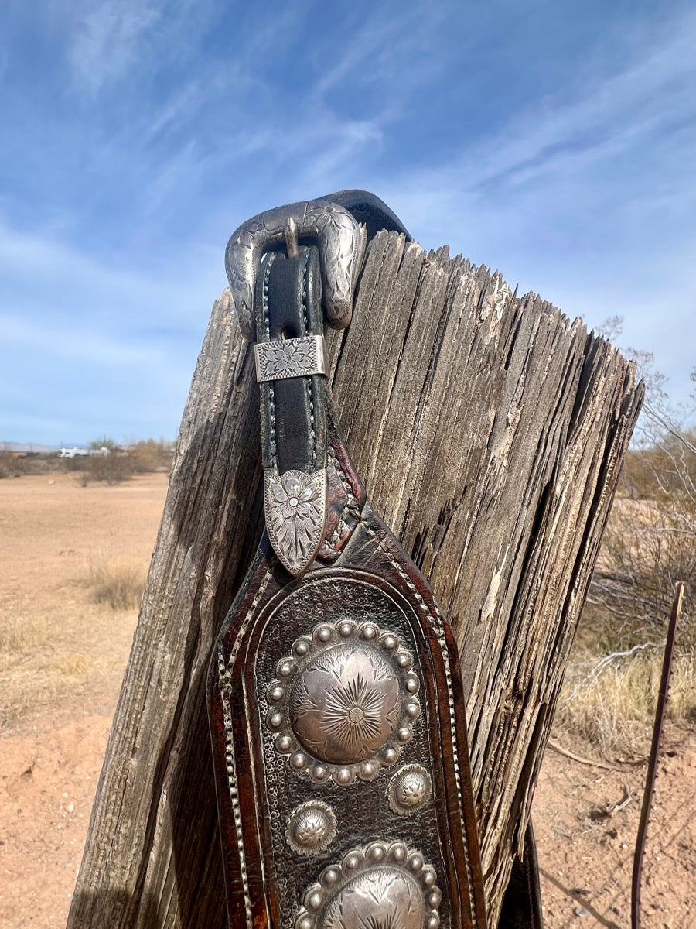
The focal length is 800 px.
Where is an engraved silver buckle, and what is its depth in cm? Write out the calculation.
Location: (288, 233)
Opposite edges: (226, 269), (363, 242)
Apparent size = sqrt((363 - 226)**2 + (269 - 242)**2) = 140 px
Real size ~ 4.3 cm
Depth = focal length * real size / apparent size = 800 * 4.3 / 140 = 24.6 cm
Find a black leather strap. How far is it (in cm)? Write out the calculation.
Location: (291, 395)
Opposite edges: (288, 257), (297, 469)
Apparent size = sqrt((297 - 288)**2 + (469 - 257)**2) = 212 px
Real size ~ 6.2 cm
Depth = focal length * real size / apparent size = 800 * 6.2 / 212 = 23.4 cm
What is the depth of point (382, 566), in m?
0.237
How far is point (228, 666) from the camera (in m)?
0.230
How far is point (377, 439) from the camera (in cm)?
26.7
